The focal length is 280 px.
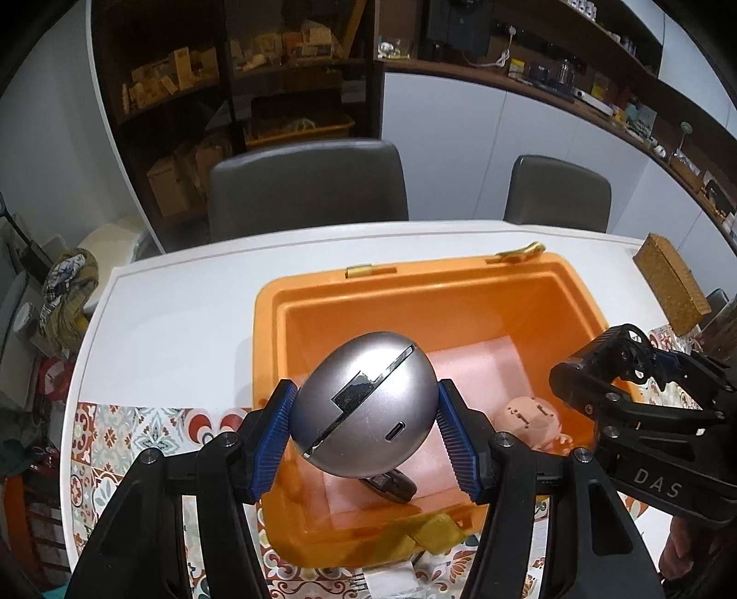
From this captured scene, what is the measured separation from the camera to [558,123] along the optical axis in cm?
67.1

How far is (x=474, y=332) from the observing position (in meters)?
0.306

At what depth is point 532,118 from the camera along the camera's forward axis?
0.666 meters

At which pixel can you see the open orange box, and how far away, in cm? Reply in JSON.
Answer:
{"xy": [415, 295], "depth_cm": 22.8}

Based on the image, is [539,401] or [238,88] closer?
[539,401]

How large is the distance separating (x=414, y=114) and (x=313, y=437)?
833 millimetres

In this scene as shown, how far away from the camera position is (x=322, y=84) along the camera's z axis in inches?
37.64

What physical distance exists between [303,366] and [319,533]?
0.536 ft

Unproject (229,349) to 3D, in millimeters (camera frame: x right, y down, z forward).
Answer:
(-176, 47, 335)

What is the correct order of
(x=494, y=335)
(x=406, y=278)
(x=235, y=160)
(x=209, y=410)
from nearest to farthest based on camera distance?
1. (x=406, y=278)
2. (x=209, y=410)
3. (x=494, y=335)
4. (x=235, y=160)

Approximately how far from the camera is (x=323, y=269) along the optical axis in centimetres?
41.9

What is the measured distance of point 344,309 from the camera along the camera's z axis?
22.5 centimetres

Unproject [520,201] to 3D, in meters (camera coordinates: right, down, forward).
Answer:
(0.316, -0.227, 0.481)

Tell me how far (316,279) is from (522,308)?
0.225 m

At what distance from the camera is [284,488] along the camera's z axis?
128 millimetres

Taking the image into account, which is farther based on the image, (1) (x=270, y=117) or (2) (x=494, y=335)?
(1) (x=270, y=117)

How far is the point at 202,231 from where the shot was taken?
3.131ft

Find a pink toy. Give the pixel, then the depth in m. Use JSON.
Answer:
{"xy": [530, 419], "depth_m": 0.231}

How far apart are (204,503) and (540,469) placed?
0.295ft

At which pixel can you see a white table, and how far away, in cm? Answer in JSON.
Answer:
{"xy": [184, 295], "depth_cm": 38.5}
